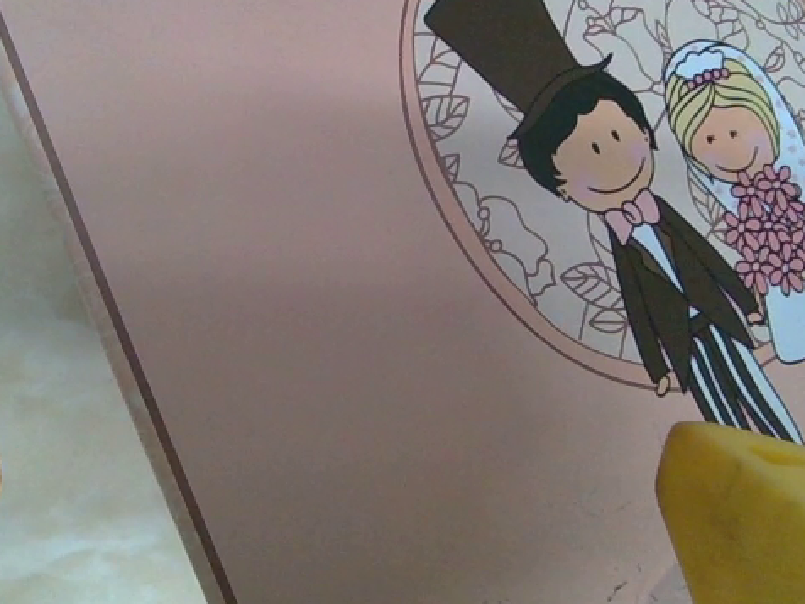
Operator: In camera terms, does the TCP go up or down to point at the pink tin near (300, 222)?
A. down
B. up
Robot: B
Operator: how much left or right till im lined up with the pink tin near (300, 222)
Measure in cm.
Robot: Left by 0.5 cm.
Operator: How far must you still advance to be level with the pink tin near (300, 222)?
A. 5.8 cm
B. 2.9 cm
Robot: B
